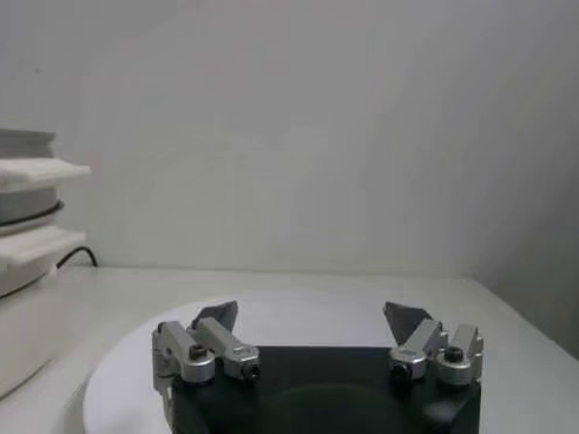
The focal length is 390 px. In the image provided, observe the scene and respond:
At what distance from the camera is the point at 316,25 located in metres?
0.577

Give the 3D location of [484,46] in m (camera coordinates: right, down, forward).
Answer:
(0.289, -0.253, 0.567)

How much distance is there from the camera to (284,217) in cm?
64.0

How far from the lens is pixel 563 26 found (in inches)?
21.84

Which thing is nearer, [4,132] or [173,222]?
[4,132]

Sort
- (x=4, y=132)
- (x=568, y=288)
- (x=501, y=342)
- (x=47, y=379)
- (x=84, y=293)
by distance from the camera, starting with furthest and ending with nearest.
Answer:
(x=568, y=288) > (x=84, y=293) > (x=501, y=342) > (x=47, y=379) > (x=4, y=132)

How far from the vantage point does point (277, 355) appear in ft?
0.527

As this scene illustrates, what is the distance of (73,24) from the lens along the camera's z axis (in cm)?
60.6

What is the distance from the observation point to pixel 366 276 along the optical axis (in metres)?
0.639

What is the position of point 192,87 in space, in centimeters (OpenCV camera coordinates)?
(-15.3, -20.4, 61.1)

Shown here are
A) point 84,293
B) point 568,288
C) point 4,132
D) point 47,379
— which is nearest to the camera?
point 4,132

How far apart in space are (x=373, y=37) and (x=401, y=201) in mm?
254

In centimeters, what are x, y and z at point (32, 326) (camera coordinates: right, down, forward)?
(-22.7, 9.6, 34.1)

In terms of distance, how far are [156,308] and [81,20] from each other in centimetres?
46.2

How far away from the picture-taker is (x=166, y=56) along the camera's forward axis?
1.984 feet

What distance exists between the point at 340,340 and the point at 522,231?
0.396 meters

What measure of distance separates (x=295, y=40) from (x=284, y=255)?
0.339 meters

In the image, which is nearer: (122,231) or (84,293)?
(84,293)

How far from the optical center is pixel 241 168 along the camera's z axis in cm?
62.8

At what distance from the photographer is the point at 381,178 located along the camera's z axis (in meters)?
0.617

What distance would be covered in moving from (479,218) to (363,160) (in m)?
0.212

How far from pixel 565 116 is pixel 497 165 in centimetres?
12.2
